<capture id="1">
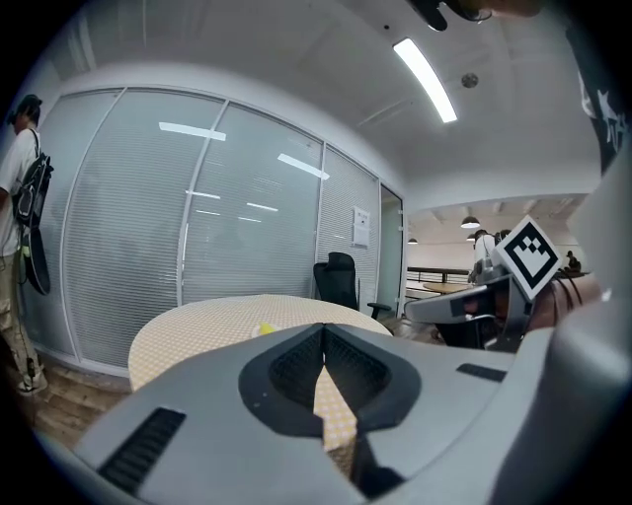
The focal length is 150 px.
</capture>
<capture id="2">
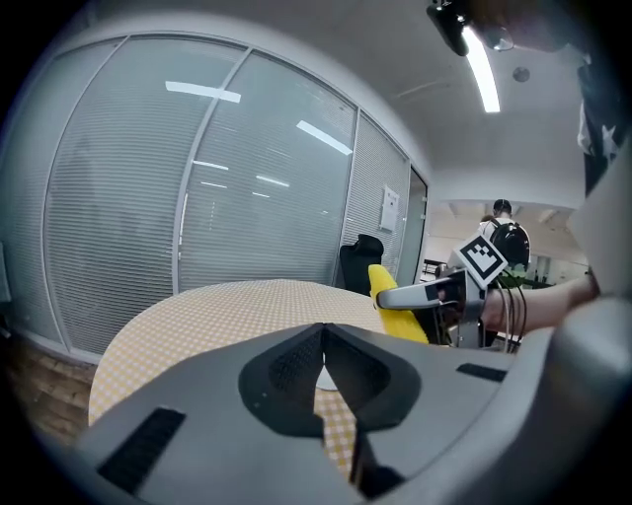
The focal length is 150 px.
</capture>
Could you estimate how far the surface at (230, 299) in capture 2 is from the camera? 0.50 m
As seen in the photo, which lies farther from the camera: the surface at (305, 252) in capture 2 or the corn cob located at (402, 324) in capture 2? the surface at (305, 252) in capture 2
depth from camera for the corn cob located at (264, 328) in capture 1 0.47 m
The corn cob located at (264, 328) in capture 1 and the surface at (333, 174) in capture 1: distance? 1.61 m
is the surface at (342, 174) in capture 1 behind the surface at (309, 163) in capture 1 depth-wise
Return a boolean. true
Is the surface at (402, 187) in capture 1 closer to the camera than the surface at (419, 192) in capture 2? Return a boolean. false
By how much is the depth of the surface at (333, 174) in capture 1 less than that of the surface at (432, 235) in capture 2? 1.61 m
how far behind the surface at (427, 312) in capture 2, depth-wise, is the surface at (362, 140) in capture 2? 1.00 m
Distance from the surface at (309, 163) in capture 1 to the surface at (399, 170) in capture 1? 2.22 m
